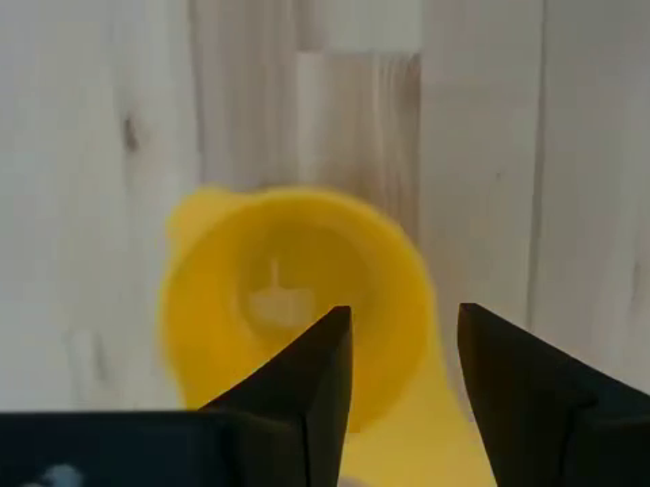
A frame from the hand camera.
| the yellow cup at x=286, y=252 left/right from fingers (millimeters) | left: 38 |
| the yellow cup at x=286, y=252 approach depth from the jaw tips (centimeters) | 4.9 |
